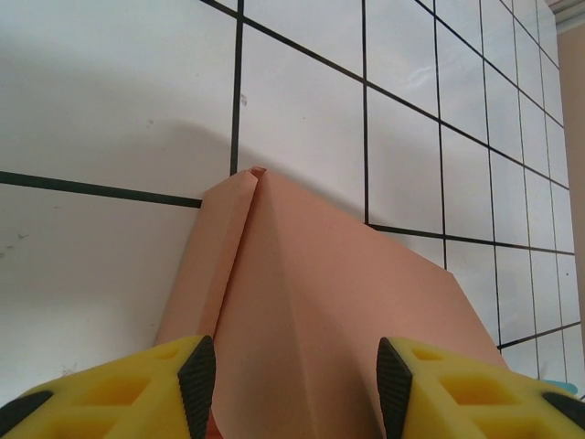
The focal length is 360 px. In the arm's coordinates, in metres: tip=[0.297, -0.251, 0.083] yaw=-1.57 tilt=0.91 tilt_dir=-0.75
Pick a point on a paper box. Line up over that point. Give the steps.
Paper box: at (297, 288)
Where the gripper would land: (295, 353)
Error right in the image ≈ 0.008 m
Error up in the image ≈ 0.016 m
Image right, in the arm's axes = (cos(yaw), sin(yaw)) = (cos(-1.57), sin(-1.57)) = (0.001, -1.000)
Image up, in the arm's axes = (-sin(yaw), cos(yaw)) = (1.000, 0.001)
Move = error right · image right + error up · image up = 0.008 · (0.001, -1.000) + 0.016 · (1.000, 0.001) = (0.016, -0.008) m
Goal = tip + move = (0.297, -0.251) + (0.016, -0.008) = (0.313, -0.259) m
Length of the move = √(0.016² + (-0.008)²) = 0.018 m
Lined up before the move (within 0.02 m)? 0.018 < 0.02, so yes
